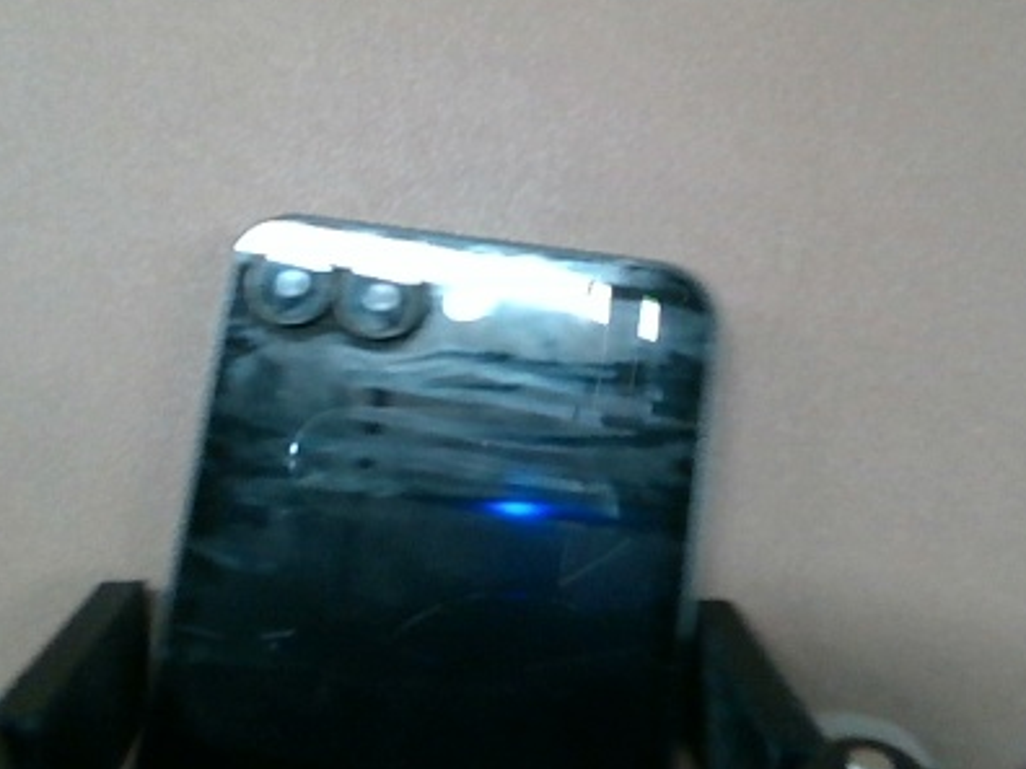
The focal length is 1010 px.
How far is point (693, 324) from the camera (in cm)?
14.8
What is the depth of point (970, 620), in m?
0.147
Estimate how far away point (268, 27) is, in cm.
17.2
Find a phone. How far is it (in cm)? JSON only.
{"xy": [423, 625], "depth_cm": 14.0}
